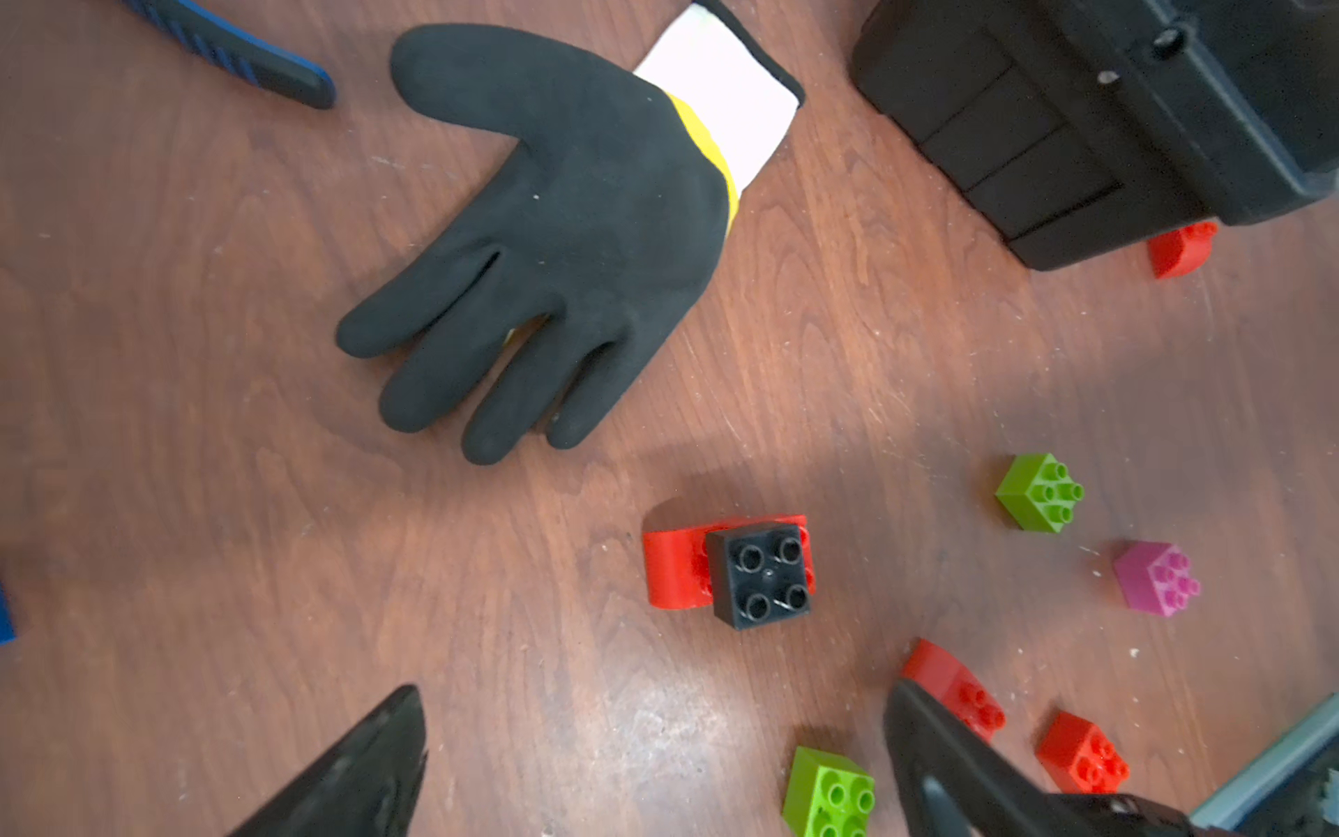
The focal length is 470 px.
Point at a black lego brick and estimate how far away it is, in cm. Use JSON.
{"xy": [755, 556], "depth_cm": 17.3}
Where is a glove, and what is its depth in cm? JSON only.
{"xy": [588, 239], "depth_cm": 21.2}
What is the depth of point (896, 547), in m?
0.260
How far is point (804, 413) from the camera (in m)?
0.251
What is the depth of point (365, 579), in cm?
18.4
